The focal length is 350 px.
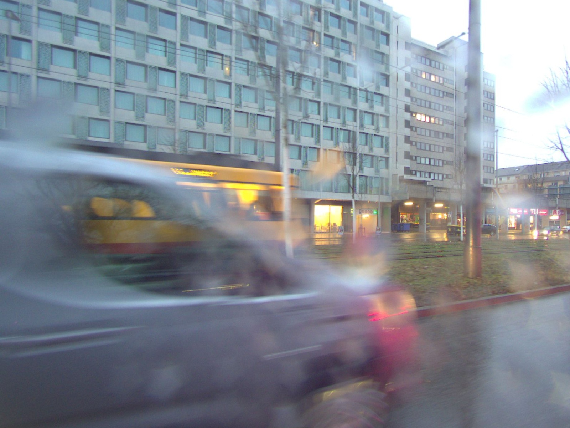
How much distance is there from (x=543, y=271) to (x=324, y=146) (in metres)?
36.9

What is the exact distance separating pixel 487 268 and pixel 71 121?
3483 centimetres

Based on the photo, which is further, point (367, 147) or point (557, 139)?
point (367, 147)

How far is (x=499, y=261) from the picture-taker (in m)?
10.9

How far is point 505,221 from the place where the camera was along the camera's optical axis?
62603mm

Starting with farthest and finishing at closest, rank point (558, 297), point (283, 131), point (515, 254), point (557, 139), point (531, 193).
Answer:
1. point (531, 193)
2. point (515, 254)
3. point (557, 139)
4. point (558, 297)
5. point (283, 131)

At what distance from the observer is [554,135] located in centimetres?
1095

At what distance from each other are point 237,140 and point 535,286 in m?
34.8

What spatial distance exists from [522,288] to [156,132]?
1371 inches

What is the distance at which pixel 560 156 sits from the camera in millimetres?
10689

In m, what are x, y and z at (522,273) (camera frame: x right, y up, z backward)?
(5.84, -1.41, -8.27)

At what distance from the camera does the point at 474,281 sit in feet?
24.0

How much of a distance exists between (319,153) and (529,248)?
3048 cm

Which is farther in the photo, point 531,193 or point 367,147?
point 367,147

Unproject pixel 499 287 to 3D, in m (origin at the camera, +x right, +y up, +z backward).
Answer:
(4.28, -1.41, -6.75)

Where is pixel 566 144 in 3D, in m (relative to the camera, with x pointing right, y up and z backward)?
(9.03, 2.15, -10.73)

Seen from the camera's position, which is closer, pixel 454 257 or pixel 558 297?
pixel 558 297

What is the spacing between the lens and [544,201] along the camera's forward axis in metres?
66.6

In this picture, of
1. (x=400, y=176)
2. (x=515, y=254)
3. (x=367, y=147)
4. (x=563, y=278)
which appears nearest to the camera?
(x=563, y=278)

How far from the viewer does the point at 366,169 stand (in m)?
47.4

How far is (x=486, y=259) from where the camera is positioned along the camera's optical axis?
1126cm

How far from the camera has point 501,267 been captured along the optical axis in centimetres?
906

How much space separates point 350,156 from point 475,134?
1228 cm
